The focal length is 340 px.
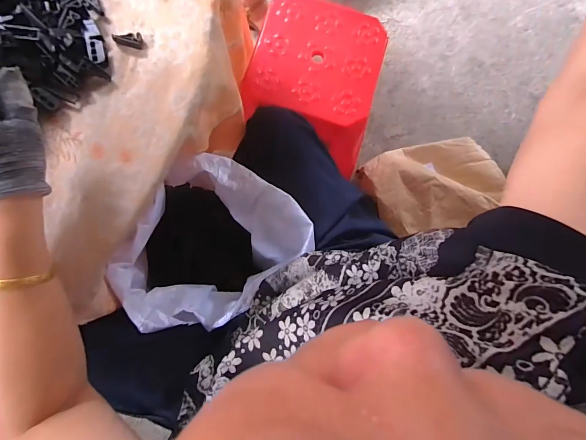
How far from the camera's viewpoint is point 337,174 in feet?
1.940

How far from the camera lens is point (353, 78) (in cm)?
73.0

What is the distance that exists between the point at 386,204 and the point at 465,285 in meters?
0.806

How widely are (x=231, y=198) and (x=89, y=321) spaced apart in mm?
257

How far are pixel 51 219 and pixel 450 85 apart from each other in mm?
1254

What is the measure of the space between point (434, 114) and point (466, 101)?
0.117 meters

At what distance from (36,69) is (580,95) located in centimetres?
49.0

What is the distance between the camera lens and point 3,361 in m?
0.291

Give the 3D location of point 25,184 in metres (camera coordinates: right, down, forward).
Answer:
(-0.223, -0.029, 0.287)

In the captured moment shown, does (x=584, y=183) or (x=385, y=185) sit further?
(x=385, y=185)

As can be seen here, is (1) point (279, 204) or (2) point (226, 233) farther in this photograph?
(2) point (226, 233)

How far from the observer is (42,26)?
34.8 centimetres

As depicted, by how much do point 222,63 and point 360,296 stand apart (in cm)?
33.0

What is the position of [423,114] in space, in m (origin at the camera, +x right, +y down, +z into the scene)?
(0.453, -0.366, 1.195)

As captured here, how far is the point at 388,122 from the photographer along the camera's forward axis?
1.201 meters

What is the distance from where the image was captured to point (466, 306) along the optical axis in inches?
8.99

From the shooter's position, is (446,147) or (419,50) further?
(419,50)

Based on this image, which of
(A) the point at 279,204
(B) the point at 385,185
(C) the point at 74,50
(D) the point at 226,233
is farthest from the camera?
(B) the point at 385,185

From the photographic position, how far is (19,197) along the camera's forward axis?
0.933 ft

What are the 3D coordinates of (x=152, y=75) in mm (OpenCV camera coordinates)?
(-156, -160, 382)

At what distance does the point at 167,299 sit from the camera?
19.79 inches

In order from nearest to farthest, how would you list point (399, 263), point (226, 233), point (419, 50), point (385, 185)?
point (399, 263), point (226, 233), point (385, 185), point (419, 50)

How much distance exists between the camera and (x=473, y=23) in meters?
1.232
